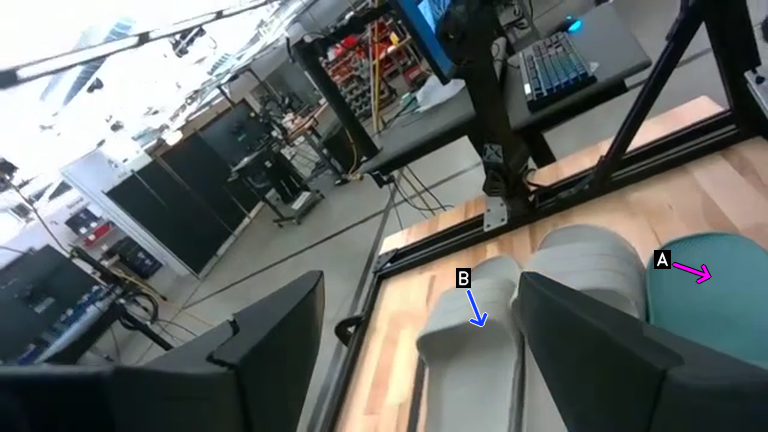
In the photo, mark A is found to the right of the gripper.
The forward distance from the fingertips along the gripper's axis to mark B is 21 cm.
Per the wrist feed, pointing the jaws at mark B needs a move down.
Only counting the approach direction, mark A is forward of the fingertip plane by 17 cm.
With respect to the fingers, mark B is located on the right.
